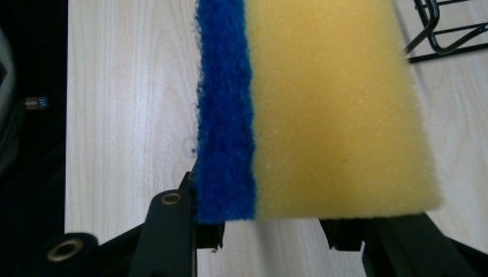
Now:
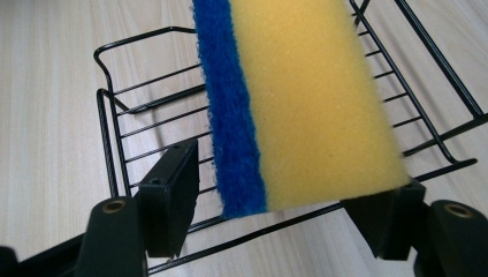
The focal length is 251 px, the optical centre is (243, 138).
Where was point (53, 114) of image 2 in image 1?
out of view
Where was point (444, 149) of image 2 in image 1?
out of view
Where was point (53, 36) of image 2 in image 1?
out of view
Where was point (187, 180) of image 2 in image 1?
on the gripper
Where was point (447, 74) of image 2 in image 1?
out of view
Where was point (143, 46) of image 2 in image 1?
out of view
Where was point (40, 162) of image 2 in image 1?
out of view
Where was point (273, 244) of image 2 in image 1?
out of view
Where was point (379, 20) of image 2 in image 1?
out of view
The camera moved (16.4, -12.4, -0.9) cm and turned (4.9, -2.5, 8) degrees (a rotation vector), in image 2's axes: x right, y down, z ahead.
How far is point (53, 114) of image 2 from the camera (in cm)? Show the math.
In image 1: out of view, so can't triangulate
Estimated depth ≈ 22.2 cm
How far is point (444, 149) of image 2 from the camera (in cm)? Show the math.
In image 1: out of view, so can't triangulate
Estimated depth ≈ 15.0 cm
